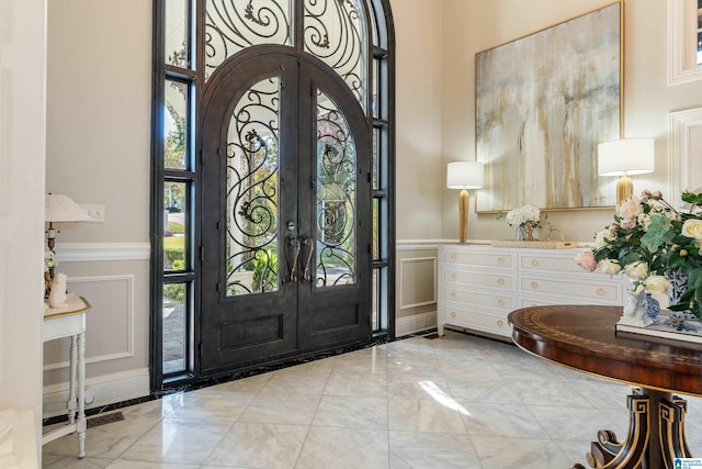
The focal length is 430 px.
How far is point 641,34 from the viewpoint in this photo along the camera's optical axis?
10.9 feet

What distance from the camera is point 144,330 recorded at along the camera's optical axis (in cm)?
282

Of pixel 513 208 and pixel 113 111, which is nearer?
pixel 113 111

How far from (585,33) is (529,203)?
4.82ft

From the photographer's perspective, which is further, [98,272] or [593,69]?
[593,69]

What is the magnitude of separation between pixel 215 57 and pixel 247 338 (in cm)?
210

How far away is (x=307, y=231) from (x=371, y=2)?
2.40 meters

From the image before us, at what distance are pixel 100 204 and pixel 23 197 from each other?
119 cm

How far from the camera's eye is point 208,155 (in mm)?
3074

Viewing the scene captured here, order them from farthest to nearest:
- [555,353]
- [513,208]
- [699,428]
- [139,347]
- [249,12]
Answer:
[513,208]
[249,12]
[139,347]
[699,428]
[555,353]

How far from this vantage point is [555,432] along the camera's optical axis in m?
2.31

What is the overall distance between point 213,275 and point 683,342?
2689 mm

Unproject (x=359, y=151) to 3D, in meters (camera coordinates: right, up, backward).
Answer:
(0.08, 0.77, -4.00)

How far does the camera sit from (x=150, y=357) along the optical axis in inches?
112

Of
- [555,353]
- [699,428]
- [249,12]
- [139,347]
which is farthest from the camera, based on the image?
[249,12]

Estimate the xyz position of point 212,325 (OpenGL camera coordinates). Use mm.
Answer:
(-1001, -657, -3117)

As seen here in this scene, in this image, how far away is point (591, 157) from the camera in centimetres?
354

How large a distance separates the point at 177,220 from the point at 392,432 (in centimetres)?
199

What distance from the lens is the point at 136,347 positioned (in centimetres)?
279

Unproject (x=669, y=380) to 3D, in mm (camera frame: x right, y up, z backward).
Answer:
(899, -412, -1219)

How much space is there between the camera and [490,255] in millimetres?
3773

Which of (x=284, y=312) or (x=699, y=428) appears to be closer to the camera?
(x=699, y=428)

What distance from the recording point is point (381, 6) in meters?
4.23
